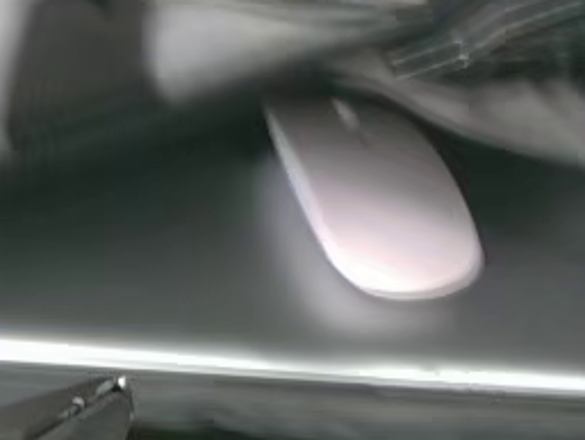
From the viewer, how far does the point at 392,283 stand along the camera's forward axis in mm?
249

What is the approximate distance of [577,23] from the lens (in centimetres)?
23.0

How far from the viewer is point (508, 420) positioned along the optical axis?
228 mm

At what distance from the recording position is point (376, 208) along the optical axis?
0.268m

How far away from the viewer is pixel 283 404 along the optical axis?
21.9 centimetres

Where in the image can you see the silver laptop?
(201, 299)

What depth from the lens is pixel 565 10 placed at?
0.230 m

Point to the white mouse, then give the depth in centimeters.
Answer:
(374,201), 27.1 centimeters
